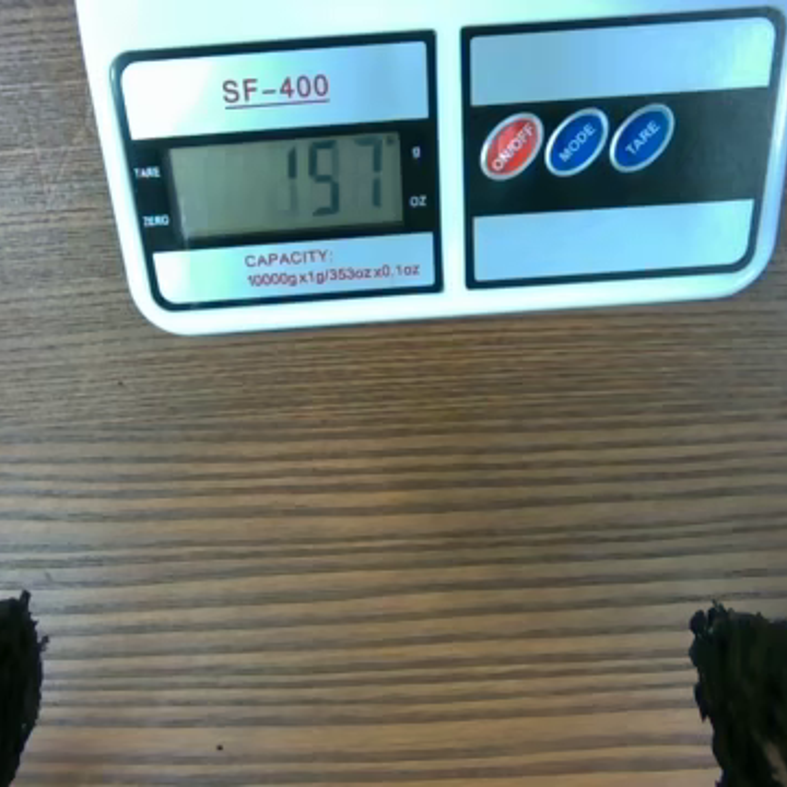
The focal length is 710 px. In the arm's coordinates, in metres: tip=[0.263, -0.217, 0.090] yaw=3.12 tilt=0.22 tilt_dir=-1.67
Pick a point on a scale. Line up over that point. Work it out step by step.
Scale: pixel (398, 160)
Going straight down, the gripper lands at: (375, 431)
Offset right in the picture ≈ 0.005 m
Offset up in the picture ≈ 0.068 m
Picture right, in the arm's axes = (cos(yaw), sin(yaw)) = (cos(3.12), sin(3.12)) = (-1.000, 0.022)
Picture up, in the arm's axes = (-sin(yaw), cos(yaw)) = (-0.022, -1.000)
Move = offset right × picture right + offset up × picture up = 0.005 × (-1.000, 0.022) + 0.068 × (-0.022, -1.000) = (-0.006, -0.068) m
New position = tip + move = (0.263, -0.217) + (-0.006, -0.068) = (0.257, -0.285) m
Length of the move = √((-0.006)² + (-0.068)²) = 0.068 m
Lined up to begin with (within 0.02 m)? 0.068 ≥ 0.02, so no
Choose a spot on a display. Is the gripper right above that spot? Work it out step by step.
Display: pixel (291, 184)
Going straight down, the gripper lands at: (375, 431)
Offset right in the picture ≈ -0.019 m
Offset up in the picture ≈ 0.064 m
Picture right, in the arm's axes = (cos(yaw), sin(yaw)) = (cos(3.12), sin(3.12)) = (-1.000, 0.022)
Picture up, in the arm's axes = (-sin(yaw), cos(yaw)) = (-0.022, -1.000)
Move = offset right × picture right + offset up × picture up = -0.019 × (-1.000, 0.022) + 0.064 × (-0.022, -1.000) = (0.018, -0.064) m
New position = tip + move = (0.263, -0.217) + (0.018, -0.064) = (0.281, -0.281) m
Length of the move = √(0.018² + (-0.064)²) = 0.066 m
Lined up (within 0.02 m)? 0.066 ≥ 0.02, so no
